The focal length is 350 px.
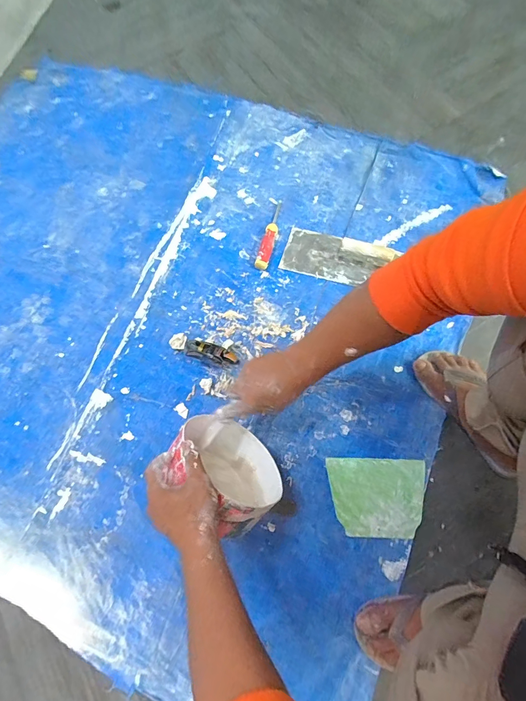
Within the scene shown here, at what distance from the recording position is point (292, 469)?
0.63 meters

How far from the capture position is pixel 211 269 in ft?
2.49

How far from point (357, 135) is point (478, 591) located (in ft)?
3.08

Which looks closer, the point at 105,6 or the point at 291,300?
the point at 291,300

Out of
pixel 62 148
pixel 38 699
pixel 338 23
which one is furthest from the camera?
pixel 338 23

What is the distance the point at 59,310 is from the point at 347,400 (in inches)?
24.39

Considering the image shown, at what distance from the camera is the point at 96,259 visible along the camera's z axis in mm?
781

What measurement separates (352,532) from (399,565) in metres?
0.09

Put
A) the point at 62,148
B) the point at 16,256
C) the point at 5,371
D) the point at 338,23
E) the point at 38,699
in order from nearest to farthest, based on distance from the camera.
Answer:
1. the point at 38,699
2. the point at 5,371
3. the point at 16,256
4. the point at 62,148
5. the point at 338,23

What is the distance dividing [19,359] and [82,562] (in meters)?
0.41

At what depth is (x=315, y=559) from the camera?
0.59m

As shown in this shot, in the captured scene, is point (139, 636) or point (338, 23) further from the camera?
point (338, 23)

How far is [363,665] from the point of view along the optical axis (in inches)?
21.22

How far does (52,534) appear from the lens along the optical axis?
0.62 meters

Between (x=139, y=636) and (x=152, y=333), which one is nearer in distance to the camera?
(x=139, y=636)

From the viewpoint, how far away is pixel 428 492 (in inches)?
24.33

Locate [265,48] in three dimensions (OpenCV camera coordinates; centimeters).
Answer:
(0.6, -82.7, 96.9)

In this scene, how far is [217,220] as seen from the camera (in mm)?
800

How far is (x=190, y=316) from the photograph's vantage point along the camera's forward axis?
73.6cm

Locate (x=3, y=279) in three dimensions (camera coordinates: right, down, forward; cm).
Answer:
(-56.4, -15.5, 77.2)

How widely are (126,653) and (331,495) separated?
1.325ft

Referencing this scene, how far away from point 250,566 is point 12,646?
15.65 inches

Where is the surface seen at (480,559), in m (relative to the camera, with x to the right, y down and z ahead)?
(0.353, 0.341, 0.577)
